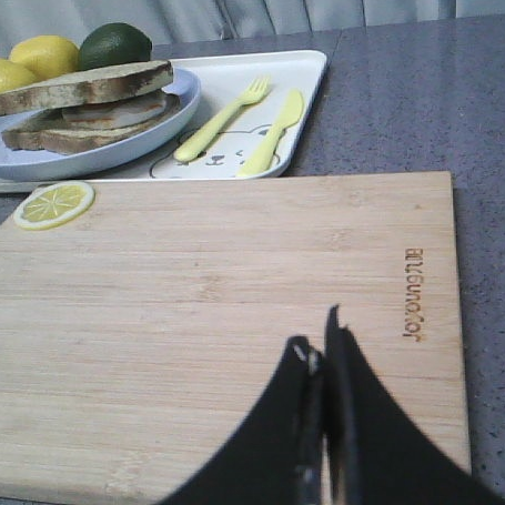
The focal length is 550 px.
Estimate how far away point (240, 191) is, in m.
0.397
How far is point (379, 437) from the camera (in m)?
0.075
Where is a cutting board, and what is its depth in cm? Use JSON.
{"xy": [127, 330], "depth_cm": 30.2}
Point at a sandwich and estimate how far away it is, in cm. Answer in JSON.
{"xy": [94, 108], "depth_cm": 47.2}
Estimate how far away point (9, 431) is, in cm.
26.0
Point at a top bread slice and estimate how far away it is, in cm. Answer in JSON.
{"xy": [117, 82], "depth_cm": 45.0}
